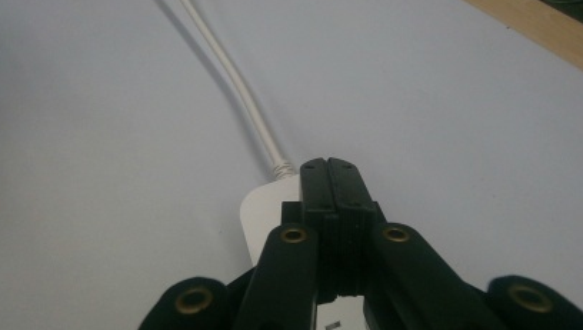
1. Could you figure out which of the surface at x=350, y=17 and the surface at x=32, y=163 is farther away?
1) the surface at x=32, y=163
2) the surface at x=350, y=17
2)
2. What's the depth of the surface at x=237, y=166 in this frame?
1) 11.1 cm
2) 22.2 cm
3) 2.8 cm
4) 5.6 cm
2)
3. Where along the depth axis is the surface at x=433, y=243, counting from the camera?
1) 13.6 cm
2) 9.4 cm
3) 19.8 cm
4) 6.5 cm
3)
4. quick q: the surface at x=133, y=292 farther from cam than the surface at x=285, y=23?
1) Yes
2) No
2)
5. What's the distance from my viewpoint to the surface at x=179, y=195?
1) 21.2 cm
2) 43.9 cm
1)
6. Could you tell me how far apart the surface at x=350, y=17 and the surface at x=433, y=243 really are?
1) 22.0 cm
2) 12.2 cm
1)
